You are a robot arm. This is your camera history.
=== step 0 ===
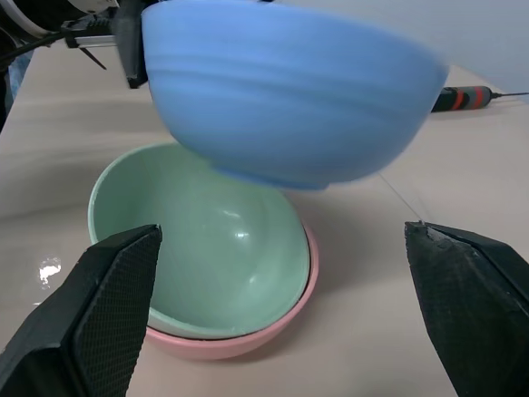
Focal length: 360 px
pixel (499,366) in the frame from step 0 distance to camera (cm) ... 6.4
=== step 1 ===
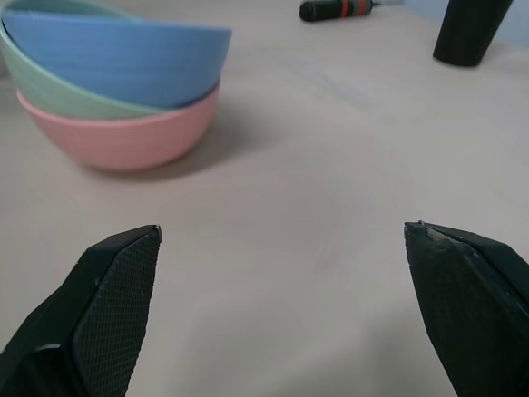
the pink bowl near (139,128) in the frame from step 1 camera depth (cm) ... 19.6
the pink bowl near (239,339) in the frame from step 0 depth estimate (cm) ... 17.2
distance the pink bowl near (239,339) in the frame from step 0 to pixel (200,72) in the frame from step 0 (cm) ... 12.2
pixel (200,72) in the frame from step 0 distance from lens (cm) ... 12.1
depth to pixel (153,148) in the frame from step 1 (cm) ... 21.5
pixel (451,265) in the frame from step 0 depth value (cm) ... 7.9
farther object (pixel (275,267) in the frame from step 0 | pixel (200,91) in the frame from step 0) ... pixel (275,267) in the frame from step 0
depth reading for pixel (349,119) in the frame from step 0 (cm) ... 12.2
